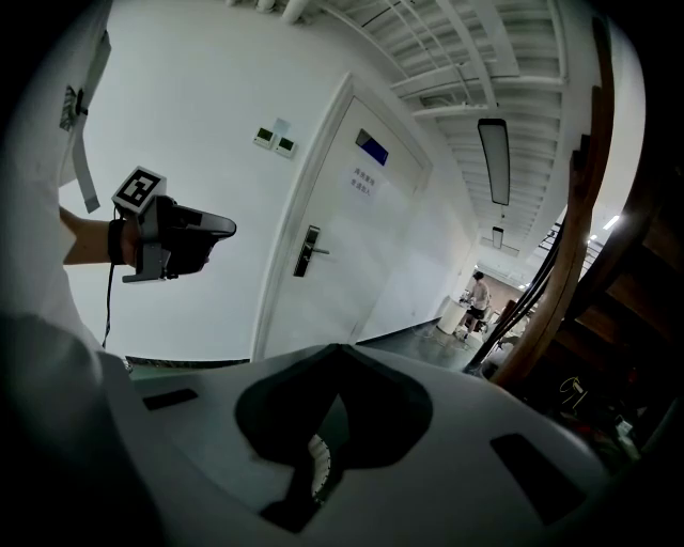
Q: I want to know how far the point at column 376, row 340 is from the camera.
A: 2.01 m.
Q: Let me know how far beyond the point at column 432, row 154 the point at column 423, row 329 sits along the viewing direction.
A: 1.61 m.
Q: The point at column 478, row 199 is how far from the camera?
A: 2.00 m.
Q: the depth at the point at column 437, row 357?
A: 2.04 m.
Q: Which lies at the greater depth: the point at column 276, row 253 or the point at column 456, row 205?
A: The point at column 456, row 205.
